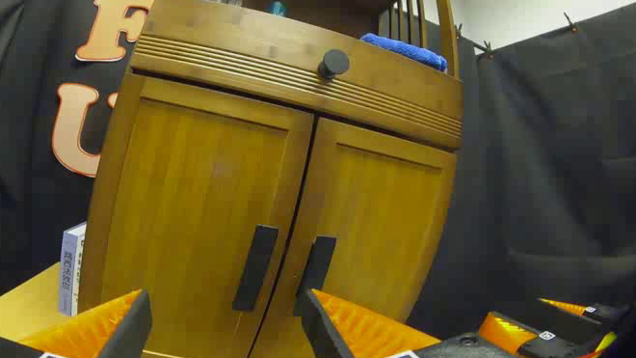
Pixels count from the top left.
depth of the surface at (247, 279) = 37.3 cm.
measured distance the surface at (257, 315) to the surface at (367, 87) = 41.9 cm.
the surface at (76, 160) depth value = 73.2 cm.
nearer of the surface at (88, 84) and the surface at (367, 87) = The surface at (367, 87).
depth of the surface at (297, 87) = 41.0 cm.
the surface at (326, 90) depth estimate = 42.6 cm.
depth of the surface at (257, 315) = 41.9 cm.
3D distance between the surface at (297, 87) and the surface at (247, 279) = 30.0 cm.
